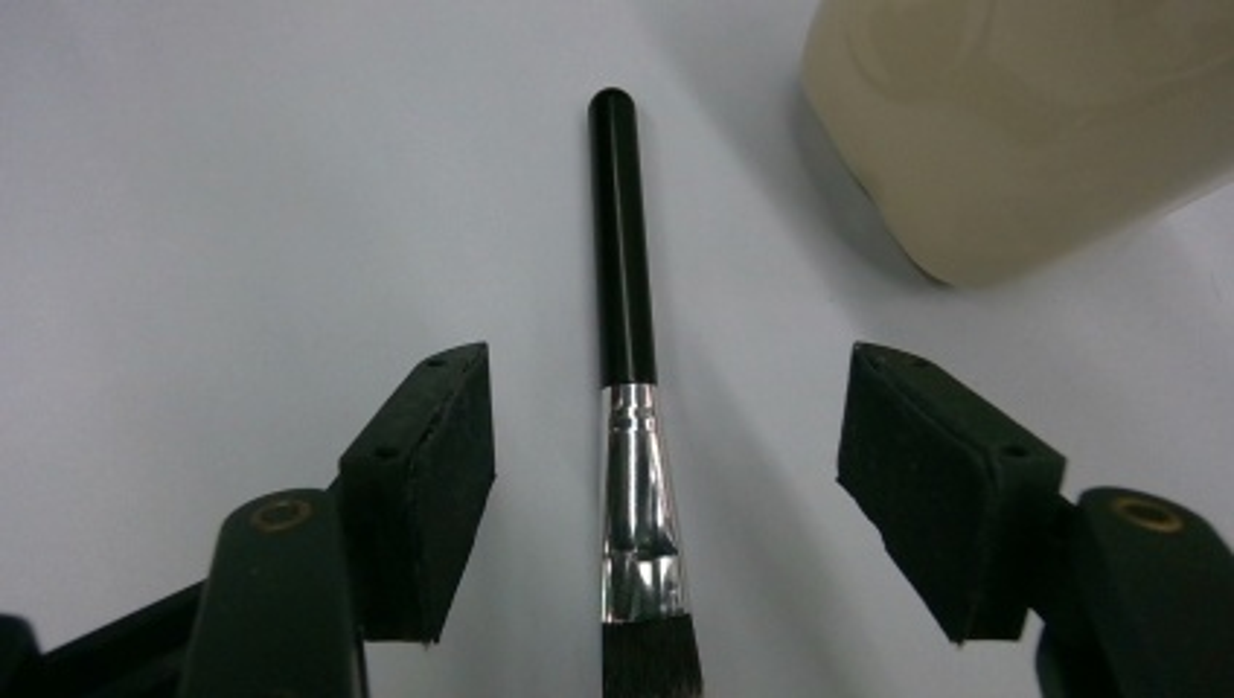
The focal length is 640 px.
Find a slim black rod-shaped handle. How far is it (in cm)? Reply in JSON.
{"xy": [627, 341], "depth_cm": 13.5}
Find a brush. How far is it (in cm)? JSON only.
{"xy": [653, 670], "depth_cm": 11.7}
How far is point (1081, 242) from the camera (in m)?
0.121
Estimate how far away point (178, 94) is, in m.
0.153
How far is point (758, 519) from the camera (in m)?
0.134
